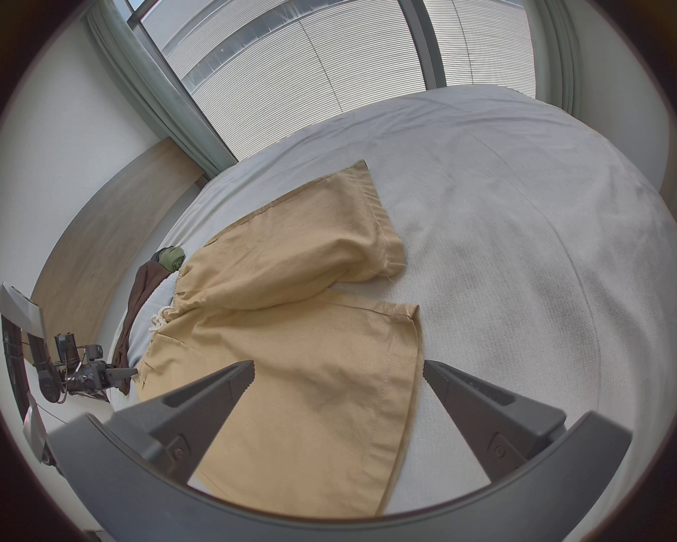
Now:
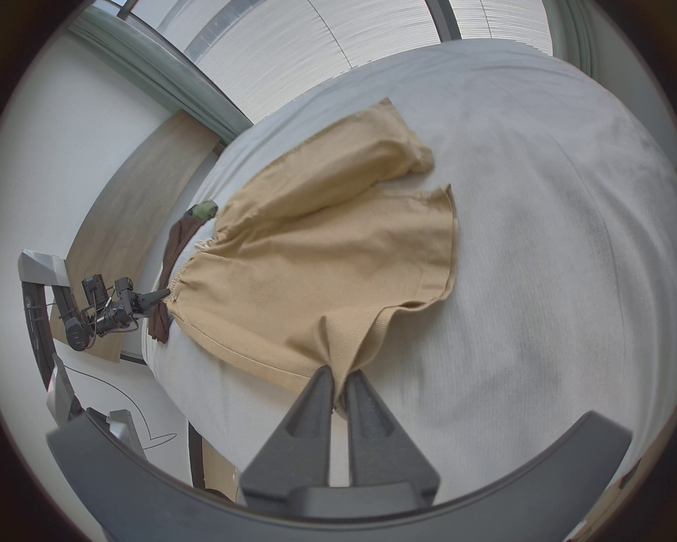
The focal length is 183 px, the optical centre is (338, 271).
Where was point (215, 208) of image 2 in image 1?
[181, 257]
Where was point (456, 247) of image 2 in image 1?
[415, 395]
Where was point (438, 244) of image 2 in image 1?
[394, 393]
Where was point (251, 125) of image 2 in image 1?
[235, 162]
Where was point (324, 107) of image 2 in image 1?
[301, 159]
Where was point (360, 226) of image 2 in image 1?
[311, 343]
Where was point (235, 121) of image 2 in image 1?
[220, 157]
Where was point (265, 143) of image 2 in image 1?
[240, 191]
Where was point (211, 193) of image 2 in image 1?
[181, 236]
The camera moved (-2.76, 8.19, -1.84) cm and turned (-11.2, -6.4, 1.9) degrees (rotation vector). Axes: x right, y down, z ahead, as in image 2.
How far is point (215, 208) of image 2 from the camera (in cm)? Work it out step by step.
Match in image 1: (181, 257)
Lens distortion: too large to triangulate
Depth by eye ≈ 48.3 cm
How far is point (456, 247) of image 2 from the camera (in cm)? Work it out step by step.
Match in image 1: (415, 395)
Lens distortion: too large to triangulate
Depth by eye ≈ 13.4 cm
